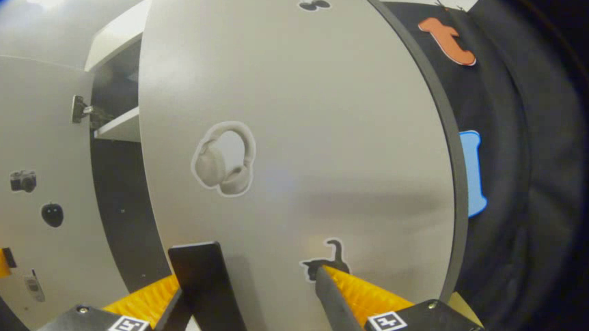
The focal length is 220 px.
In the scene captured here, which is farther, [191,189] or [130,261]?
[130,261]

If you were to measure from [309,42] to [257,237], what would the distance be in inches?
7.26

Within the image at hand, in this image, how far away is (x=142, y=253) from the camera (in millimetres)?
316

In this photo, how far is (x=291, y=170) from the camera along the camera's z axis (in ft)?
0.492

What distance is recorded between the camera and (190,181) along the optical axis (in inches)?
5.75

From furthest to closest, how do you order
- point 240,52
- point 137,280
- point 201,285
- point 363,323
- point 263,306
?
point 137,280, point 240,52, point 263,306, point 201,285, point 363,323

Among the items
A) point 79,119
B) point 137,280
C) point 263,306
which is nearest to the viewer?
point 263,306

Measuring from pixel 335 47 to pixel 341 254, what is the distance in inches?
7.45

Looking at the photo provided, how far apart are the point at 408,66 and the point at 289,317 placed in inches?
10.48

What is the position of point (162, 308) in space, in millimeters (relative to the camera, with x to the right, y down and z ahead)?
(-64, 83, 73)

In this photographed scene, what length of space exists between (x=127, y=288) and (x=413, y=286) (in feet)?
1.394

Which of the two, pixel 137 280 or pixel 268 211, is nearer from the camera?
pixel 268 211

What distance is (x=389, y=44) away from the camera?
168 millimetres

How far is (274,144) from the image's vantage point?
0.152 meters

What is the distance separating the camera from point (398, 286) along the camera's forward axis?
0.463ft

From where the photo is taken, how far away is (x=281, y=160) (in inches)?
5.92

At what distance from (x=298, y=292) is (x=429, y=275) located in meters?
0.117

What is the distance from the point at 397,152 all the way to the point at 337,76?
0.081 meters

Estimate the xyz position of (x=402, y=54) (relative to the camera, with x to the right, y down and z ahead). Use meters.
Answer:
(0.109, -0.121, 0.167)

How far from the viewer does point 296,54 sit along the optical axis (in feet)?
0.529

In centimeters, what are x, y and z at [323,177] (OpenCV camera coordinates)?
(2.0, 0.9, 15.0)

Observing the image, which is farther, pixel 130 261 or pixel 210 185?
pixel 130 261

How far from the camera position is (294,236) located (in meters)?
0.144
